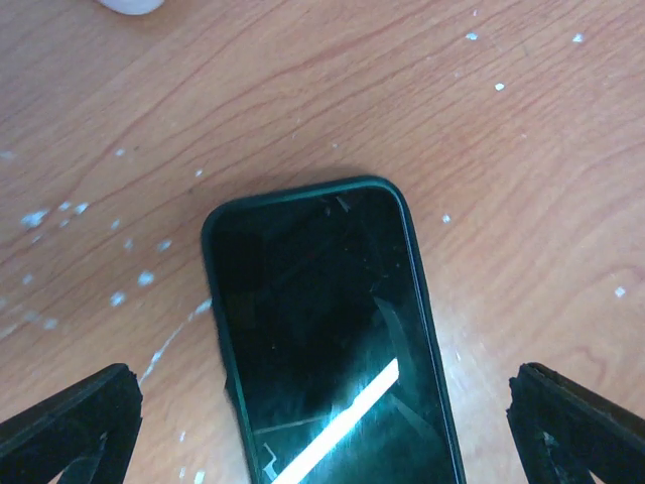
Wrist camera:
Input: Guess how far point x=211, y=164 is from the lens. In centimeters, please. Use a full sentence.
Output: Point x=211, y=164 lies at roughly 14.6 centimeters from the camera.
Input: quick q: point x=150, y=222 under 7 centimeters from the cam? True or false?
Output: False.
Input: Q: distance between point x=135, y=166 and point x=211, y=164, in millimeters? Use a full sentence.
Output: The segment joining point x=135, y=166 and point x=211, y=164 has a length of 27 millimeters.
